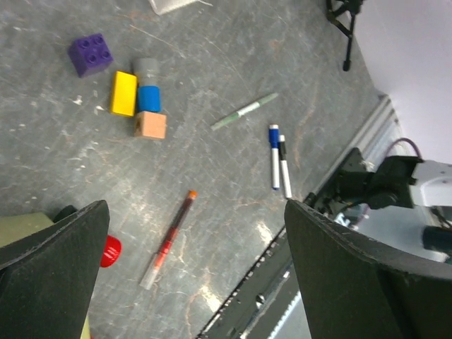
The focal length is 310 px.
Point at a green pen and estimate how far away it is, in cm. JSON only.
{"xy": [244, 111], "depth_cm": 48.3}
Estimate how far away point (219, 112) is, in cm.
46.3
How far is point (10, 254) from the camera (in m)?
0.083
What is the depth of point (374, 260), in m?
0.078
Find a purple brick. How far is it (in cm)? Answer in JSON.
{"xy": [90, 55], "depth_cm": 32.1}
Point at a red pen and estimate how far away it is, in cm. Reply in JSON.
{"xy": [170, 236], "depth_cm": 40.7}
